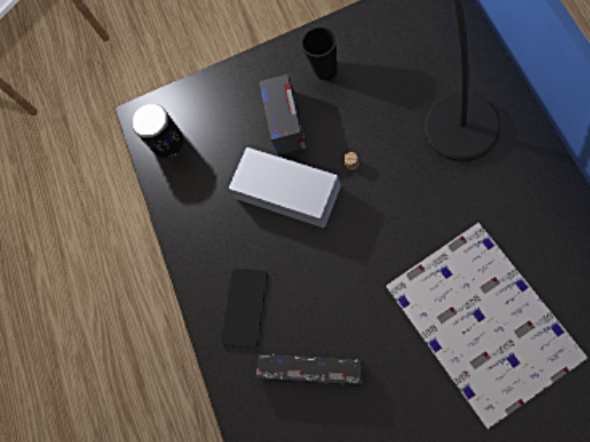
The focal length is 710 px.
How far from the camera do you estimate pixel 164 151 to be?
56.94 inches

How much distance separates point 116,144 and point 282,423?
1484 mm

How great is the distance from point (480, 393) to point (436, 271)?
0.732ft

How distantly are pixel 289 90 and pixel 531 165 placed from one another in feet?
1.603

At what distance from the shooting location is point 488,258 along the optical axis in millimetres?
1302

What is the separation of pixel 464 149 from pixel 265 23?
138.2cm

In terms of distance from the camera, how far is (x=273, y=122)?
1.379 m

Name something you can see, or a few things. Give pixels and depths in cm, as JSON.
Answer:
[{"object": "box", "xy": [310, 370], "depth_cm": 126.0}]

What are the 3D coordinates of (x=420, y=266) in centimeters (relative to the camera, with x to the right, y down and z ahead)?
(23.3, 8.3, 131.9)

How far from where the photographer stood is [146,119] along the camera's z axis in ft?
4.559

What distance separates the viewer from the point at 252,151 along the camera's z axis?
138.4 cm

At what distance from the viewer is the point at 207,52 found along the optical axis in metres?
2.536

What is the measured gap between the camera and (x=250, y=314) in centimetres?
133.9

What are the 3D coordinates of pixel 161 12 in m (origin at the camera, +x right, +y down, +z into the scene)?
(-0.503, -0.785, 2.626)

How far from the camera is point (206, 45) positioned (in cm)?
254.5
